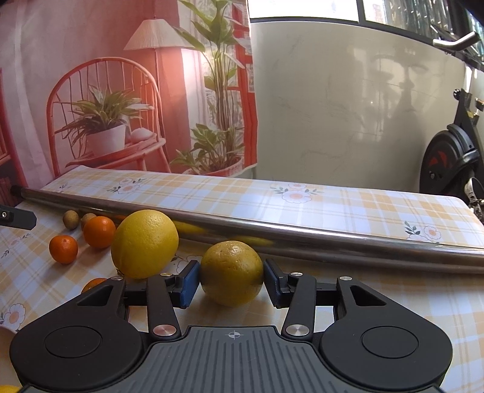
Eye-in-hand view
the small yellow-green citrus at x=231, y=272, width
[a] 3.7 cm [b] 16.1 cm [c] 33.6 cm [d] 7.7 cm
a
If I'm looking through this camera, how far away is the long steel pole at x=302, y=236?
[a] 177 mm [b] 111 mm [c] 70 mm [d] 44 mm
a
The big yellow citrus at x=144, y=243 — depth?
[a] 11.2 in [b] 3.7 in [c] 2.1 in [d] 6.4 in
d
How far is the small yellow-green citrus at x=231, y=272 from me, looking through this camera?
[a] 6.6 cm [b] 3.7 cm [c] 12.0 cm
c
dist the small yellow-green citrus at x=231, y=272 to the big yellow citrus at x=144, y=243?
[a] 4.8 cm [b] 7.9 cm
b
